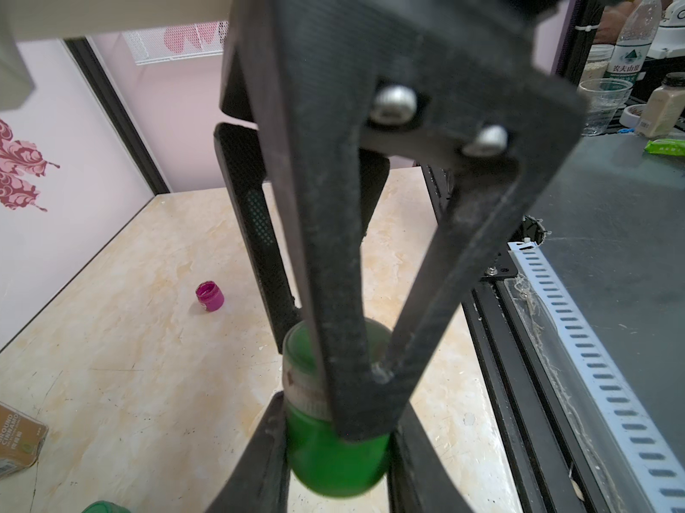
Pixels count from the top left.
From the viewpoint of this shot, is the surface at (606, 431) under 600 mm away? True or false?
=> true
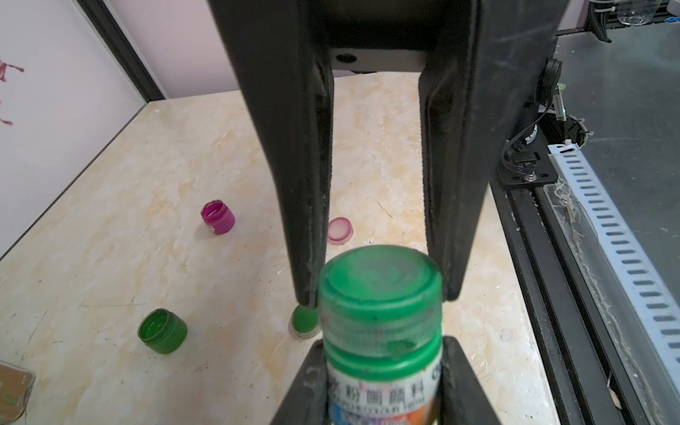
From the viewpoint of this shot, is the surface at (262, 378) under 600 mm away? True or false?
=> true
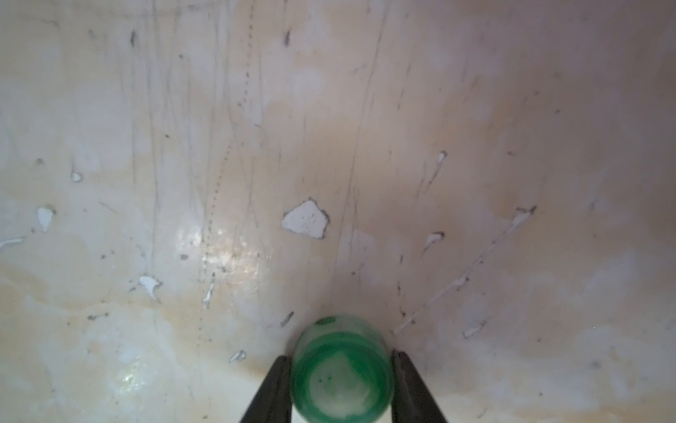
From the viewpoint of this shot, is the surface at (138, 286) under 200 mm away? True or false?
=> true
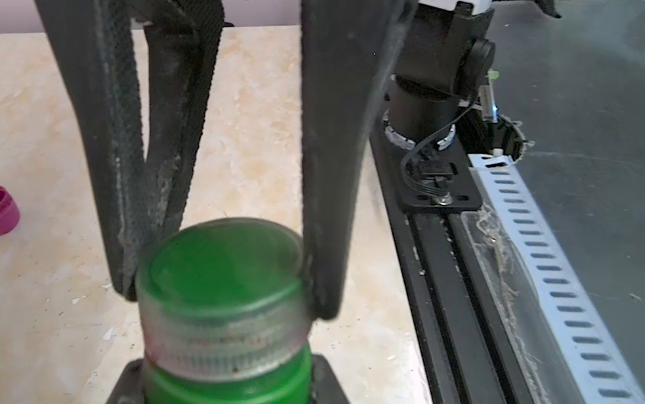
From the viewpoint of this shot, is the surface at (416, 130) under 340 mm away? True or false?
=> false
